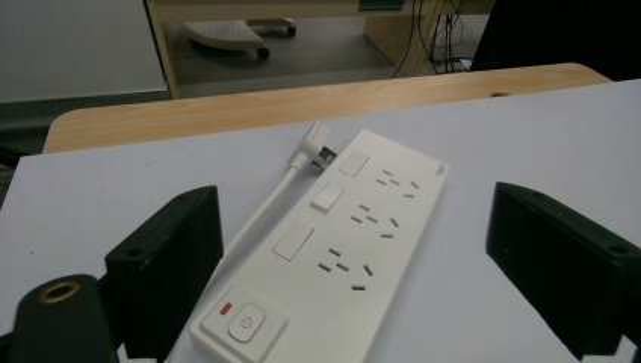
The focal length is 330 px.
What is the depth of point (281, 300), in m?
0.182
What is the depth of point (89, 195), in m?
0.246
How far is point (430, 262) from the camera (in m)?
0.239
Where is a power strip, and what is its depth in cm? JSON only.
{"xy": [297, 312], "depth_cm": 17.8}
